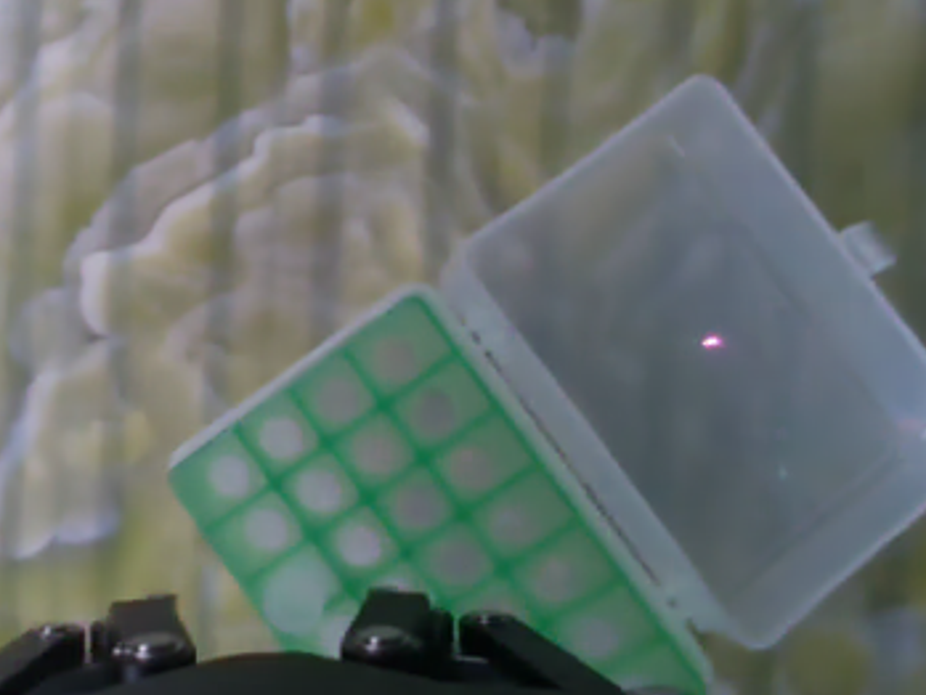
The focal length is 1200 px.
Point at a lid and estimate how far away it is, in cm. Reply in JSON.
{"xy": [715, 362], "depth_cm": 41.6}
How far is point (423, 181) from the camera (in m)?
0.43
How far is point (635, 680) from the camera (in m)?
0.29
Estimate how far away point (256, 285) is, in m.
0.45
